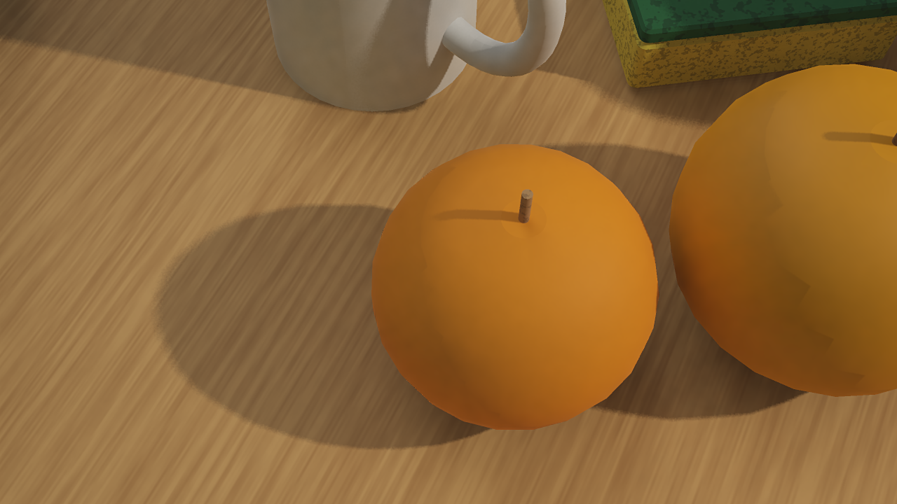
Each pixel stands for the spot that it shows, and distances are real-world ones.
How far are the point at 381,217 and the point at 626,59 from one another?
0.095m

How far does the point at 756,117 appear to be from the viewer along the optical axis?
9.59 inches

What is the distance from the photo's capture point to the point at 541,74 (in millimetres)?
334

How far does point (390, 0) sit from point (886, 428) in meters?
0.178

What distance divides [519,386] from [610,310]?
27 mm

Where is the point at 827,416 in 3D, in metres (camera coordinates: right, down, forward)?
(0.103, 0.045, 0.278)

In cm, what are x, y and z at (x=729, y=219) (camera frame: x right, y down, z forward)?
(6.5, -0.8, 23.8)

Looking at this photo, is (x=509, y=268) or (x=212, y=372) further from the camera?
(x=212, y=372)

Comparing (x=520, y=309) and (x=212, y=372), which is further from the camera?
(x=212, y=372)

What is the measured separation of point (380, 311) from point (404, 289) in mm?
14

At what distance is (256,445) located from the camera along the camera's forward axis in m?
0.272

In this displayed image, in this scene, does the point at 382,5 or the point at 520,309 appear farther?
the point at 382,5

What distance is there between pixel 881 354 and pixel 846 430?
5.2cm

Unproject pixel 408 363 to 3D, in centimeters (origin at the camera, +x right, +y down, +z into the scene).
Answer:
(-0.9, 2.6, 24.2)

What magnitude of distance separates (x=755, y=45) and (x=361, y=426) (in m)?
0.169

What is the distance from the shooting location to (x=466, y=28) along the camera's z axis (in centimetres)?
30.7

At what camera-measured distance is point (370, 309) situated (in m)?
0.292

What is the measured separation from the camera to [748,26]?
31.1 centimetres

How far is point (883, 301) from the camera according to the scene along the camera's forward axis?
8.80 inches

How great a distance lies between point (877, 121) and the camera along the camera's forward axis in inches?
9.08

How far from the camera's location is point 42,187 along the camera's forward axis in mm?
310
